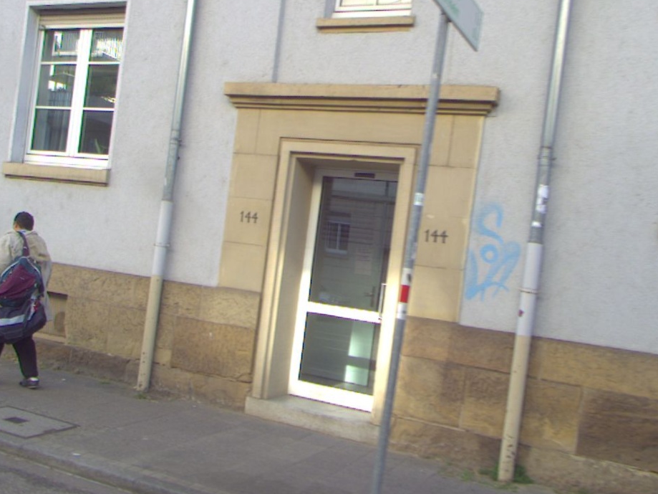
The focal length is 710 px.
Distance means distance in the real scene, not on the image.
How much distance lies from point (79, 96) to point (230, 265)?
9.34 feet

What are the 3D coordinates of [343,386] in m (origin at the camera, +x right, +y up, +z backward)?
(0.16, -1.55, -8.14)

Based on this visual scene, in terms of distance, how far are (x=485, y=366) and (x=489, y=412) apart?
0.35 meters

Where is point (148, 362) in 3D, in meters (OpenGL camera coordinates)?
(-1.78, -1.10, -6.90)

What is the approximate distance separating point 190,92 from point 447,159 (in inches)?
107

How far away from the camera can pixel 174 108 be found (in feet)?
23.6

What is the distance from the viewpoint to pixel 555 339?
5.51 m

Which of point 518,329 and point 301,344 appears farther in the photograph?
point 301,344

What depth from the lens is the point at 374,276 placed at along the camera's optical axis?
8.14 m

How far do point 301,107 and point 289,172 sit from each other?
22.6 inches

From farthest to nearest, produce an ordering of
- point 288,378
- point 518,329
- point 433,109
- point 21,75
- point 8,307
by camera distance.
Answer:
point 21,75
point 288,378
point 8,307
point 518,329
point 433,109

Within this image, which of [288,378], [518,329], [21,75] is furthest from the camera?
[21,75]

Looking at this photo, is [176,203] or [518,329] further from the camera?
[176,203]

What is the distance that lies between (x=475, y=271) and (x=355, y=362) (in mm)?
2746

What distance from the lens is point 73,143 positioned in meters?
7.98

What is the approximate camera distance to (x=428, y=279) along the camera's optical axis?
5930 mm

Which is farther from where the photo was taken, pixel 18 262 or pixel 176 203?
pixel 176 203

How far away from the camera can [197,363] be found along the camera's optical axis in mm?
6801

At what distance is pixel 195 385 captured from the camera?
679 centimetres

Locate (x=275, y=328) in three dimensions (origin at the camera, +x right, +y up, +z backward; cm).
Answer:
(-50, -73, -656)

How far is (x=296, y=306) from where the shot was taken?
6.85 m

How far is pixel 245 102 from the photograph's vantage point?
677cm

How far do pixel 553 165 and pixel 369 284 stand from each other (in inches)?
122
